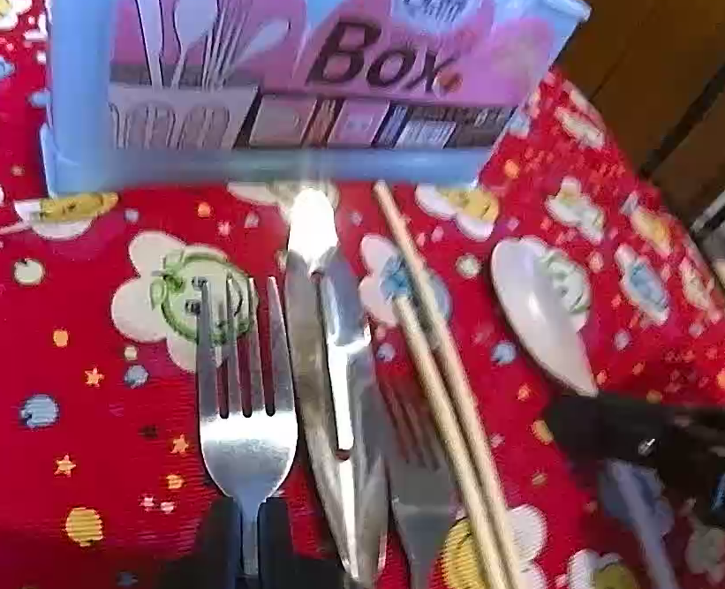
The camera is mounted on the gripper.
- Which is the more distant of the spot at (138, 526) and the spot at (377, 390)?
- The spot at (377, 390), it's more distant.
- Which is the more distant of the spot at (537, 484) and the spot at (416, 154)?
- The spot at (416, 154), it's more distant.
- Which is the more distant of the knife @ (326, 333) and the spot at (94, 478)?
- The knife @ (326, 333), it's more distant.
